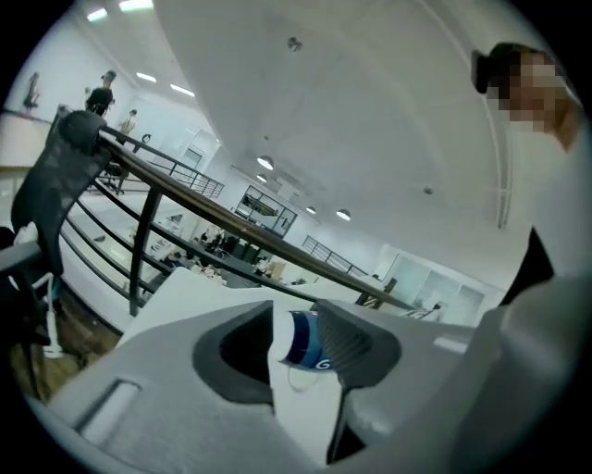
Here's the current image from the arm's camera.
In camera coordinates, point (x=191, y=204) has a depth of 487 millimeters.
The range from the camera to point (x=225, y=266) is 611 millimeters.
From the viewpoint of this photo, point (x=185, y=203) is 480 millimeters away.
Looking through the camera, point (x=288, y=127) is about 3234 millimeters away.
